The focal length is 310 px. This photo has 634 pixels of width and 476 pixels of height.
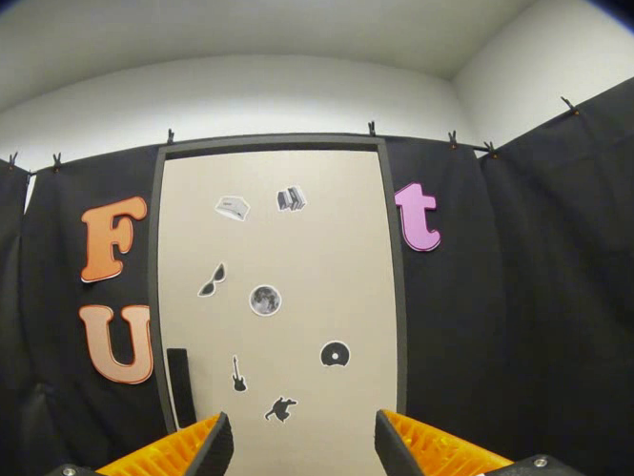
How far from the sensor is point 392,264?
0.42 meters

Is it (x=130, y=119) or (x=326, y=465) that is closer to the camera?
(x=326, y=465)

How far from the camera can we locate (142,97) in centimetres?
111.1

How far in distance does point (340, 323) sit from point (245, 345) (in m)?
0.13

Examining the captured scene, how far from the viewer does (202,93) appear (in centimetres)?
117.4

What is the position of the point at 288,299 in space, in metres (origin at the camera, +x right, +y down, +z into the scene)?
(-0.037, 0.091, 0.402)

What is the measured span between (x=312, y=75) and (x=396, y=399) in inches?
59.44

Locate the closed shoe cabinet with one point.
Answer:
[277, 332]

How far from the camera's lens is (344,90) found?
4.373 feet

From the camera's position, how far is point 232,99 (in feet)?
3.91

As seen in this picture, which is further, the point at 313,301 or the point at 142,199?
the point at 142,199

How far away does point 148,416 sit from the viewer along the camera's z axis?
0.69 metres

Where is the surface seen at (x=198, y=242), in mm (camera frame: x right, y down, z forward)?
(-161, 4, 408)

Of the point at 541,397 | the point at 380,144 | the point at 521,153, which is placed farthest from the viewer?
the point at 521,153

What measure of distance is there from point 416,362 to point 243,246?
791 mm

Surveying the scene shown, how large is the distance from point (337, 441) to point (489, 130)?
5.053ft

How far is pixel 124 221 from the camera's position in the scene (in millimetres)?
852

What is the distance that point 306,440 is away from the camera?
346 millimetres
